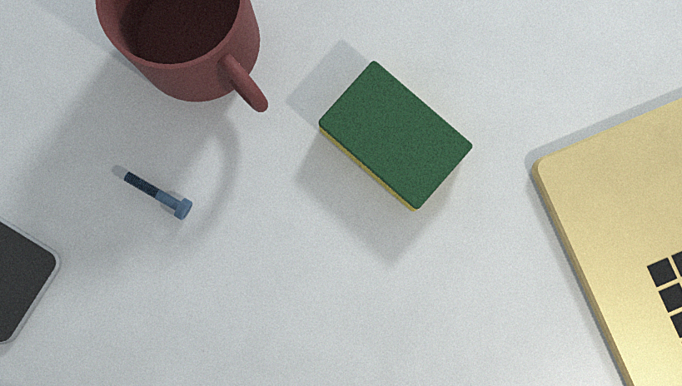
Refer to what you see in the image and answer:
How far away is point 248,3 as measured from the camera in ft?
1.61

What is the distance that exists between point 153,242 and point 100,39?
6.10 inches

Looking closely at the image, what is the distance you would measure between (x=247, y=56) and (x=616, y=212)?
0.28 m

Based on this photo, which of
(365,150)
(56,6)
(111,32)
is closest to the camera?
(111,32)

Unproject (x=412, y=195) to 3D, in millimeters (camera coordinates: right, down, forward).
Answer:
(49, 1, 527)

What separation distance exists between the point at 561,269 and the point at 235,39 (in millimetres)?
279

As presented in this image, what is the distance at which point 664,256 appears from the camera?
1.781ft

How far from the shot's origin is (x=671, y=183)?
0.55 meters

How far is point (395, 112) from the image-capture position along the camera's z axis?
1.747 ft

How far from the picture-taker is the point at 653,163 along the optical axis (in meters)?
0.55

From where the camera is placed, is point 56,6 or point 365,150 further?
point 56,6

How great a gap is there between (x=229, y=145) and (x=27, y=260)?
16.3cm

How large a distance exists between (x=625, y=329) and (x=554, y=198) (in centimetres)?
10.3

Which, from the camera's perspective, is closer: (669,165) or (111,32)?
(111,32)

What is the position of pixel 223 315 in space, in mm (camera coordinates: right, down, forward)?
(-83, 87, 548)

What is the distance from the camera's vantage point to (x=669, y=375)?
0.54 m

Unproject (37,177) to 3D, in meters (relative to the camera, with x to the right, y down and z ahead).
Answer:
(-0.219, -0.011, 0.557)

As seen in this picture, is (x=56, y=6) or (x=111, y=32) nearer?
(x=111, y=32)

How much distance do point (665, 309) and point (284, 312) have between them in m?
0.27

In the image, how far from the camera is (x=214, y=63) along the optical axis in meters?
0.48

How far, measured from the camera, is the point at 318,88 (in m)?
0.56

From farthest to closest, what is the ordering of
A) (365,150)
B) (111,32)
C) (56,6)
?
1. (56,6)
2. (365,150)
3. (111,32)

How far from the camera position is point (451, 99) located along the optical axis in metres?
0.56
